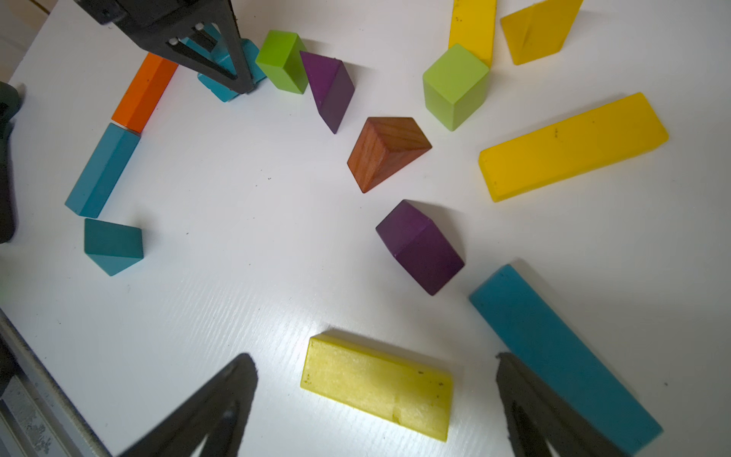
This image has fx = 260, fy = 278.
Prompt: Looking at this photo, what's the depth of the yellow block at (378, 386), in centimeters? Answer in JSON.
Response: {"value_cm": 14.8}

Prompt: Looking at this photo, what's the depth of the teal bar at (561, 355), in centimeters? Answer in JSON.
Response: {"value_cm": 13.1}

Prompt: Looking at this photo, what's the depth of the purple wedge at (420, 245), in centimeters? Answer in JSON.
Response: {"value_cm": 14.8}

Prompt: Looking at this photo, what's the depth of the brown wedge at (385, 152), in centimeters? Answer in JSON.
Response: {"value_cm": 16.1}

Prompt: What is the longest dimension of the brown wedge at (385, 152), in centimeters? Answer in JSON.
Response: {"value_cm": 5.7}

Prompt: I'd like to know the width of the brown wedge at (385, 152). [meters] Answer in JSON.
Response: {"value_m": 0.038}

